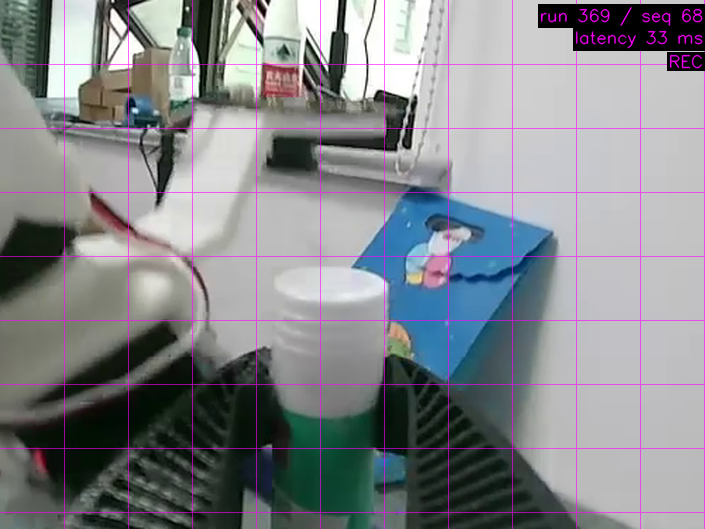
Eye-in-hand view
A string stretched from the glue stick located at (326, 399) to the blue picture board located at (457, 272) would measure 45 cm.
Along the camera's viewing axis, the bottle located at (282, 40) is 94 cm out.
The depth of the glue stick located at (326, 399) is 12 cm.
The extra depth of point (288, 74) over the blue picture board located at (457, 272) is 39 cm.
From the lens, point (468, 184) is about 61 cm away.
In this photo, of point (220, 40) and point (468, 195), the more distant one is point (220, 40).
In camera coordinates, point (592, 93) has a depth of 51 cm.
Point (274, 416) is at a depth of 12 cm.
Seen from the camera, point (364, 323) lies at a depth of 11 cm.
